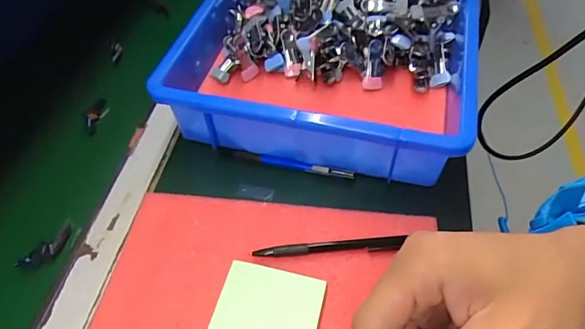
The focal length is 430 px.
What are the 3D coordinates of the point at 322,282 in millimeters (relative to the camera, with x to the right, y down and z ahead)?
(24, 92, 334)

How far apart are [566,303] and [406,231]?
181 millimetres

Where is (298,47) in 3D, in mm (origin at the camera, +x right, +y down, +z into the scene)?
(7, -130, 478)

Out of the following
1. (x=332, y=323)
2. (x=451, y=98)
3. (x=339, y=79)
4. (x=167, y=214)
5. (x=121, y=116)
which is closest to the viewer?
(x=332, y=323)

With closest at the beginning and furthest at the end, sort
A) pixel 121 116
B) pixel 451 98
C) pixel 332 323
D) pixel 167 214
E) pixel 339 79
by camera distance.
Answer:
pixel 332 323, pixel 167 214, pixel 451 98, pixel 339 79, pixel 121 116

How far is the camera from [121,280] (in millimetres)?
349

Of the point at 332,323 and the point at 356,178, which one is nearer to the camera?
the point at 332,323

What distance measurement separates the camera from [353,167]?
0.408m

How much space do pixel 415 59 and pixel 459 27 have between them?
0.243ft

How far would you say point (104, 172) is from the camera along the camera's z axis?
0.907m

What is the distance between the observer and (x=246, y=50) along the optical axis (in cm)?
47.5

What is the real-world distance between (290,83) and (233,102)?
0.414 ft

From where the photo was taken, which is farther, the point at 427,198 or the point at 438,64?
the point at 438,64

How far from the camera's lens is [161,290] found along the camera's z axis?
342 millimetres

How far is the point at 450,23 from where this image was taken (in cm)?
49.0

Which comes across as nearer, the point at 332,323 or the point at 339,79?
the point at 332,323

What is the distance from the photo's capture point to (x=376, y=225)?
0.371m

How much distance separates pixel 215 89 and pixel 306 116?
153mm

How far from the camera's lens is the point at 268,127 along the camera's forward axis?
0.380 metres

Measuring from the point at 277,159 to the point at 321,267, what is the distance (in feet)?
0.402

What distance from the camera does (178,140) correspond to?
17.71 inches

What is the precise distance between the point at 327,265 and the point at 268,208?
0.248ft

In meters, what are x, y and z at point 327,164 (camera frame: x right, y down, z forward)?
(0.034, 0.000, 0.415)
